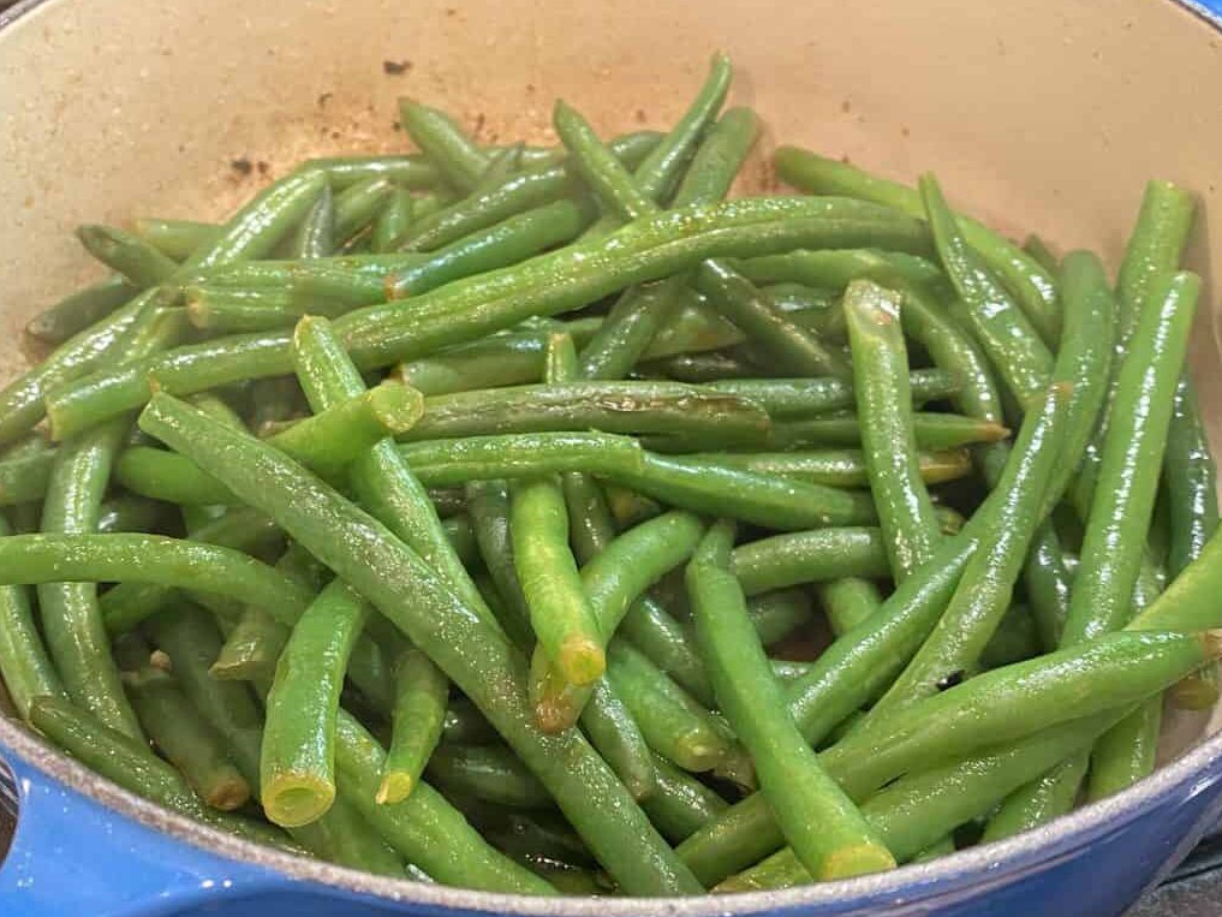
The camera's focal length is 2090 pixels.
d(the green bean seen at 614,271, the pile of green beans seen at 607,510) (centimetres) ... 5
